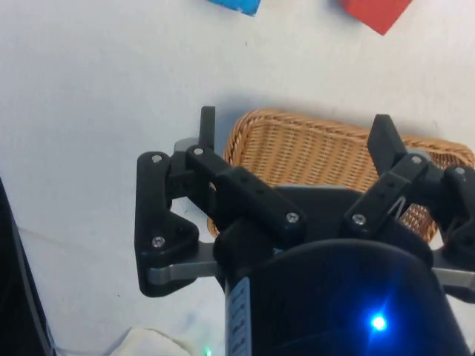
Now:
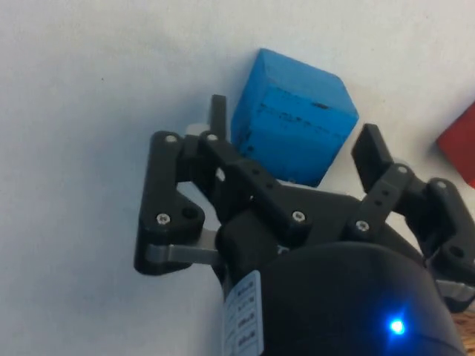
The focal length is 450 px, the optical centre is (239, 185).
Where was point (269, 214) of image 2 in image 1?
moved
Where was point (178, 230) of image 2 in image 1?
moved
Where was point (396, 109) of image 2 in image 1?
out of view
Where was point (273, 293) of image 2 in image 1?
on the gripper
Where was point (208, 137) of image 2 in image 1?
moved
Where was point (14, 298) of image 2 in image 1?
[60, 131]
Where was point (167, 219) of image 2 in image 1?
moved
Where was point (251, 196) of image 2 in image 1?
moved
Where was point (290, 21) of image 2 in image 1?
out of view
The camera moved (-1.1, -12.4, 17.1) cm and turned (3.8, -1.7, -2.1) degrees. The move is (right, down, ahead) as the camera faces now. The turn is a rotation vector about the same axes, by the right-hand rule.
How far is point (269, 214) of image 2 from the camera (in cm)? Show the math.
Same point in image 1: it moved, so can't triangulate
Estimated depth ≈ 14.8 cm
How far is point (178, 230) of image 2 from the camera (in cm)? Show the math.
Same point in image 1: it moved, so can't triangulate
Estimated depth ≈ 14.6 cm
